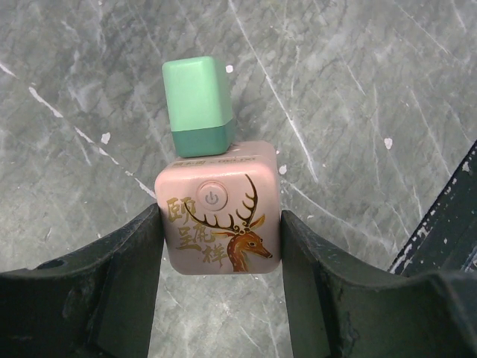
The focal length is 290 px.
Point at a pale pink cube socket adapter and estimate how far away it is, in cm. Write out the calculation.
Location: (219, 201)
Endpoints: (161, 212), (279, 206)
Size in pixels = √((279 − 161)² + (212 − 206)²) = 118 px
Physical size ≈ 5.3 cm
Distance = focal length × physical size ÷ size in pixels = 290 × 5.3 ÷ 118 = 13.0 cm
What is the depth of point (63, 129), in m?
0.21
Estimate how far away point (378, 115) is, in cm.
26.8
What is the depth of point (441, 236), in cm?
27.3
